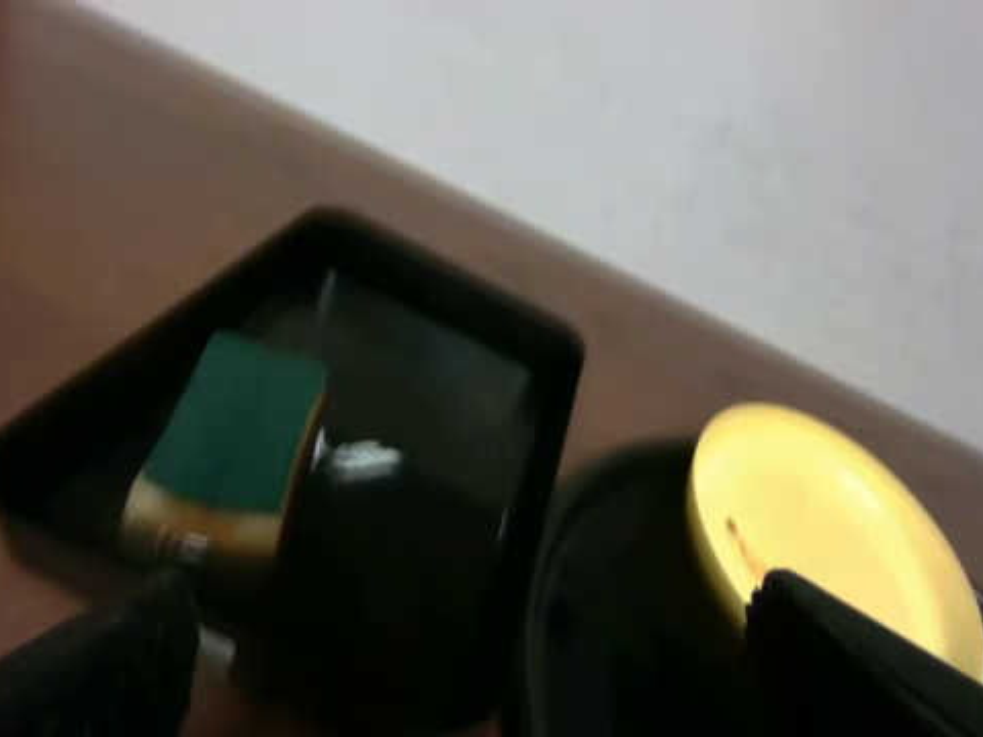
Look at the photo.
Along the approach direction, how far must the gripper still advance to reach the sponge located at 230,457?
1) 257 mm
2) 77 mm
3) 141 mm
3
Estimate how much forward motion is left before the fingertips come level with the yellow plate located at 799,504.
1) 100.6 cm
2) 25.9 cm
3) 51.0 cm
2
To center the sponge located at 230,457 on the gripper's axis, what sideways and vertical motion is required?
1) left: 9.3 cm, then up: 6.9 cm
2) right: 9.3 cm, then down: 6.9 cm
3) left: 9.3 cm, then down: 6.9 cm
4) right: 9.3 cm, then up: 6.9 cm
3
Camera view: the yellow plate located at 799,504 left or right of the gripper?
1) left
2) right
2
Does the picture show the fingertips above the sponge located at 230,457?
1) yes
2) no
2
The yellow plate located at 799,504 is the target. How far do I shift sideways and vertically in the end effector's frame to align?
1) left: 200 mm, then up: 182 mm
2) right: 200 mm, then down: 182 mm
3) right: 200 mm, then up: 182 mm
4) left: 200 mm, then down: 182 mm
2
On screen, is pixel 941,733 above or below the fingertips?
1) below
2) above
1
